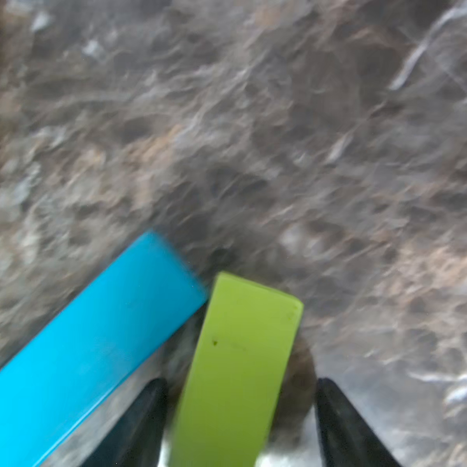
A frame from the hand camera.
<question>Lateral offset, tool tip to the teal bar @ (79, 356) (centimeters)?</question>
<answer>5.2 left</answer>
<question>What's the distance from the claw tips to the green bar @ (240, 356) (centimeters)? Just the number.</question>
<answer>2.0</answer>
